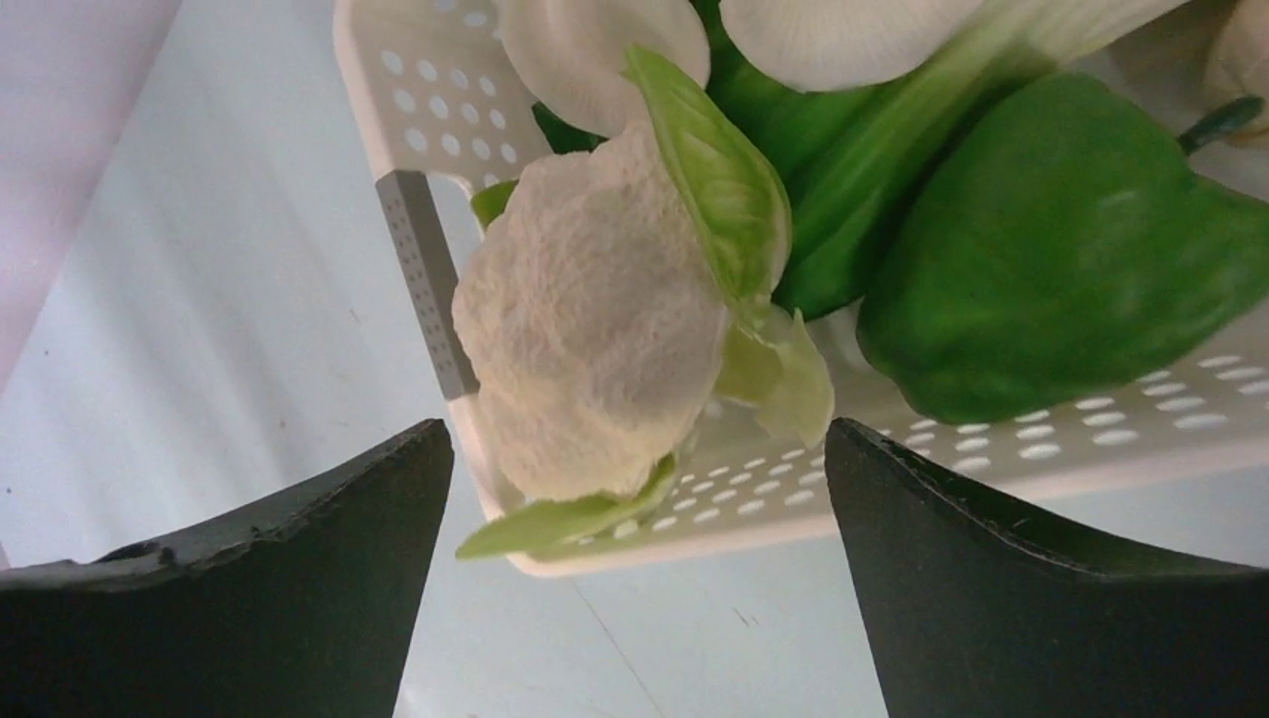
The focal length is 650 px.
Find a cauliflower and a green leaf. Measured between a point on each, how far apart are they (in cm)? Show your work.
Cauliflower: at (593, 320), depth ≈ 15.4 cm
Green leaf: at (725, 175), depth ≈ 14.5 cm
Difference in the image plane ≈ 4.4 cm
Depth difference = 15.4 - 14.5 = 0.9 cm
Distance = √(difference in the image plane² + depth difference²) = √(4.4² + 0.9²) = 4.5 cm
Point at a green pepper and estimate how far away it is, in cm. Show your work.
Location: (1076, 261)
Edges: (1063, 74), (1063, 401)
Span in the image = 401 - 74 = 327 px
Real span ≈ 7.3 cm
Depth = focal length · real span / span in the image = 650 · 7.3 / 327 = 14.5 cm
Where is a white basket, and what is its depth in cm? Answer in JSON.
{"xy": [1178, 427], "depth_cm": 13.0}
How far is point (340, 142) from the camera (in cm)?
34.5
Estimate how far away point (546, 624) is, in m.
0.321
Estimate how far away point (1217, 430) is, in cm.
12.3
